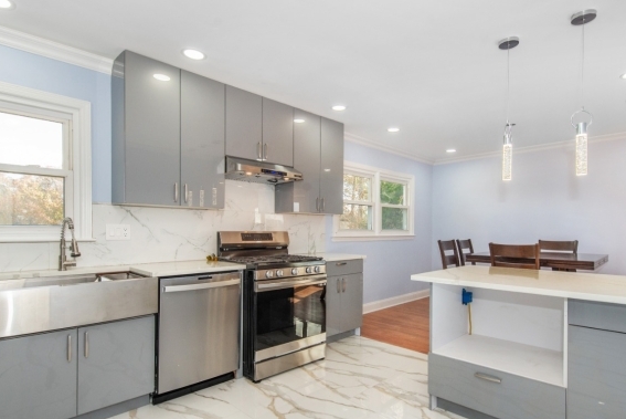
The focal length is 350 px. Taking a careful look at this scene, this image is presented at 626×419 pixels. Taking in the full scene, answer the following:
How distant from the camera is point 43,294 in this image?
198cm

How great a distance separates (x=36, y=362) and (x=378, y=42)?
2816mm

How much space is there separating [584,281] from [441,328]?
0.88 metres

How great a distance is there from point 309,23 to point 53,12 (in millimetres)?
1510

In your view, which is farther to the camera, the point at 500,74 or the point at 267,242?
the point at 267,242

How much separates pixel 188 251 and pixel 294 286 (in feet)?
3.34

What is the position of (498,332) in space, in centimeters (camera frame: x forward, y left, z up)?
(236, -131, -87)

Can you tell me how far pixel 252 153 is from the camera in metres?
3.27

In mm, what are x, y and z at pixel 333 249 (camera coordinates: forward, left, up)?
(4570, -285, -533)

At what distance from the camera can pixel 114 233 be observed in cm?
281

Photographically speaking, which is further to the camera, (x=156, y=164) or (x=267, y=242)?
(x=267, y=242)

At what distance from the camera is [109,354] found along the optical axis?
7.15 ft

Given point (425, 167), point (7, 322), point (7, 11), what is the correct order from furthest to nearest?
point (425, 167) → point (7, 11) → point (7, 322)

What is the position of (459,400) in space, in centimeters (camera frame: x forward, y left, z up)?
(207, -91, -119)

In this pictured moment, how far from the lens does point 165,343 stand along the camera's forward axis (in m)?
2.39

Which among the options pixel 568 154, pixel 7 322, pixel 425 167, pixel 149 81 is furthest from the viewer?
pixel 425 167

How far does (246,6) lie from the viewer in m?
2.15

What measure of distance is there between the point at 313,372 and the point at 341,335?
0.92 metres

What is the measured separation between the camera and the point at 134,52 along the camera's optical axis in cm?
270

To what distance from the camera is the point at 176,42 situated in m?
2.55

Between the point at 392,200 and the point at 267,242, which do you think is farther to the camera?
the point at 392,200

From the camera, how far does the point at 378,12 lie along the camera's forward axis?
2.15 m

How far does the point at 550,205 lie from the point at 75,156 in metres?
5.79
